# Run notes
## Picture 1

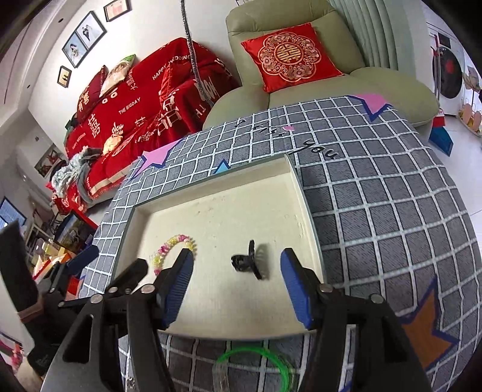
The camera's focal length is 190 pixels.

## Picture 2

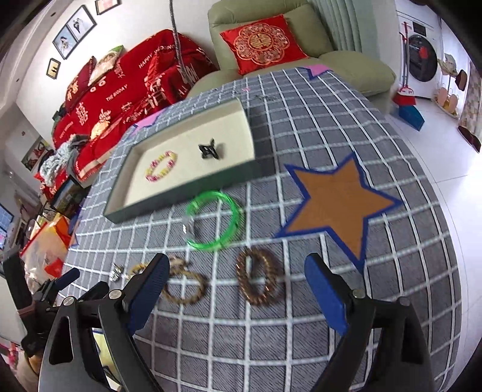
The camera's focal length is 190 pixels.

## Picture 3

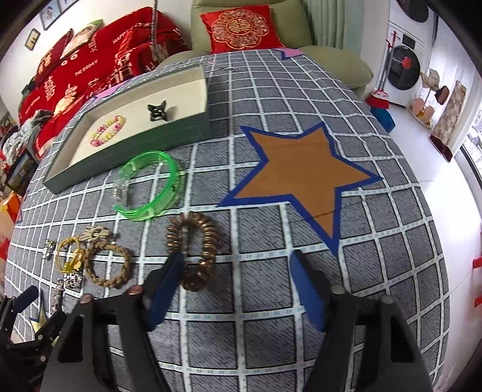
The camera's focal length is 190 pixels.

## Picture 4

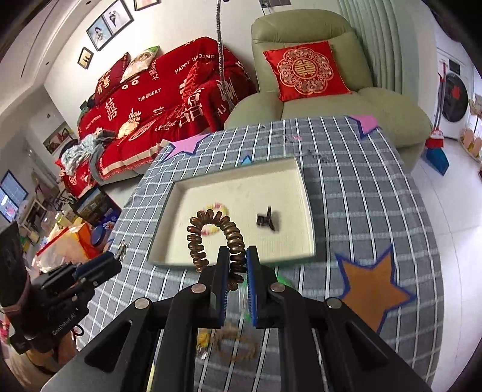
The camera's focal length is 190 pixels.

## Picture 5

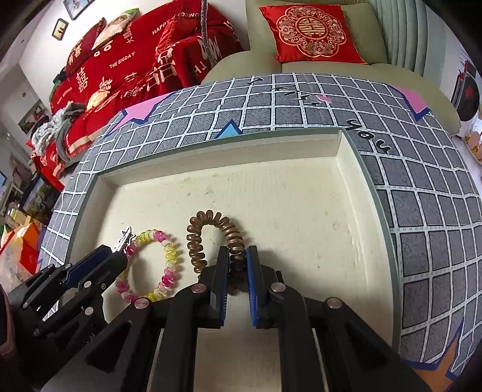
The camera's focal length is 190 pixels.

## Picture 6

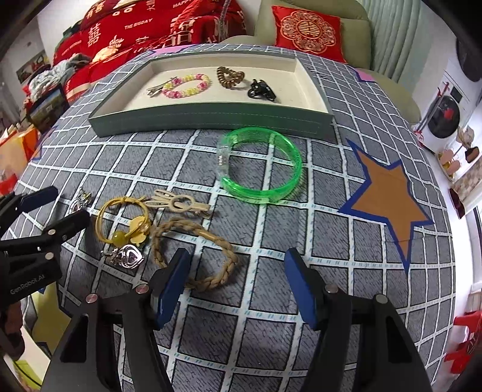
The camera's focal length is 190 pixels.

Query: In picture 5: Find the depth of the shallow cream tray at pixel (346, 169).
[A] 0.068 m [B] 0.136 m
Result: B
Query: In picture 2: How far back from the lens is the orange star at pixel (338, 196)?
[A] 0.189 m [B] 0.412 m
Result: A
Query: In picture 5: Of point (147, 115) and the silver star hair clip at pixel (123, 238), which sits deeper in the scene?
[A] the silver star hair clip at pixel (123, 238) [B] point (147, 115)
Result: B
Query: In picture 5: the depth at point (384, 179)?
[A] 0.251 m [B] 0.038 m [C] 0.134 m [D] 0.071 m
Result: C
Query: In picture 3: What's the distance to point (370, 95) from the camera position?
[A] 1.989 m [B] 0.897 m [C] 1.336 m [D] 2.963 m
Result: B
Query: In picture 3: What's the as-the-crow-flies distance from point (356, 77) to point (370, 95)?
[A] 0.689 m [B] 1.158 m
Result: A
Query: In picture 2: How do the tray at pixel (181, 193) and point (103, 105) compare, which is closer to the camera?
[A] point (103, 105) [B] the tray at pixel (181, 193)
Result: B
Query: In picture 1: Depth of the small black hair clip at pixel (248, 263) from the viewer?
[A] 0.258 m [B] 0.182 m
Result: B
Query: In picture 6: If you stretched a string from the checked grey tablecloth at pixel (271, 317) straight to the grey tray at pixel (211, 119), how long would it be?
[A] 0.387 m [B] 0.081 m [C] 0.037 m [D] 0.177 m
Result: D
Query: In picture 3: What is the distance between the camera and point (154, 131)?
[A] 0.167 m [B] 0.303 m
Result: A
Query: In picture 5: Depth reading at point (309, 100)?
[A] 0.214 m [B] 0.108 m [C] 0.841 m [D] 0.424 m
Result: A
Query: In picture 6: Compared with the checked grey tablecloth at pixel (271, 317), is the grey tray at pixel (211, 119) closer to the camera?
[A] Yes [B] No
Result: B
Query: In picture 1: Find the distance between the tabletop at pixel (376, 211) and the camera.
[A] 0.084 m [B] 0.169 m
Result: B
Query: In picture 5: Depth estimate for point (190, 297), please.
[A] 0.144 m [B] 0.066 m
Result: B
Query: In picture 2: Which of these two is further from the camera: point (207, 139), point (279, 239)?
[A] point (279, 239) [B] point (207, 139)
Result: B
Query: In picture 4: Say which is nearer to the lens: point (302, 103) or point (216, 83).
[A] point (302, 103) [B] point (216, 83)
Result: A
